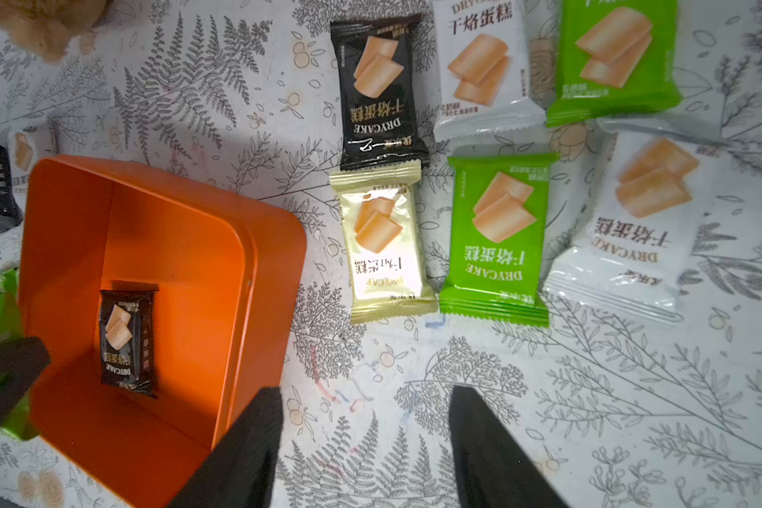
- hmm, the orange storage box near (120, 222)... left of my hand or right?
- Looks like left.
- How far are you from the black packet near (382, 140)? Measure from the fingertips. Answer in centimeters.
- The black packet near (382, 140) is 13.0 cm away.
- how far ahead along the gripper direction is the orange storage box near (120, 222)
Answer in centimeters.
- 18.2 cm forward.
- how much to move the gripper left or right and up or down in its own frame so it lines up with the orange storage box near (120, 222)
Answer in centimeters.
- It's 20.4 cm left and 4.3 cm down.
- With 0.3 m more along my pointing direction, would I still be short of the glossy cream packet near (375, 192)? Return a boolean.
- false
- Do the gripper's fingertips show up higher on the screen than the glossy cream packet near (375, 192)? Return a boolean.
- False.
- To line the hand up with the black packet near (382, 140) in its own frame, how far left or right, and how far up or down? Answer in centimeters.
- Go 0.8 cm right and 3.7 cm up.
